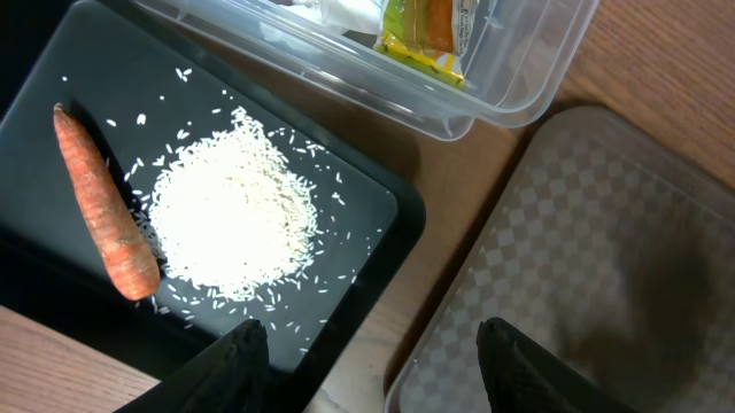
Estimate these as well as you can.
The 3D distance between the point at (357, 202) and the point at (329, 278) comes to 5.9 cm.
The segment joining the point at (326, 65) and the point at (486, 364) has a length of 20.9 cm.
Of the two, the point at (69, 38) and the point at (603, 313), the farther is the point at (603, 313).
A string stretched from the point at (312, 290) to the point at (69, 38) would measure 22.8 cm.
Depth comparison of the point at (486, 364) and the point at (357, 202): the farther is the point at (357, 202).
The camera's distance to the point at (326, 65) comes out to 24.4 cm.
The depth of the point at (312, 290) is 27.3 cm.
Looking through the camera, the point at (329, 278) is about 27.3 cm away.
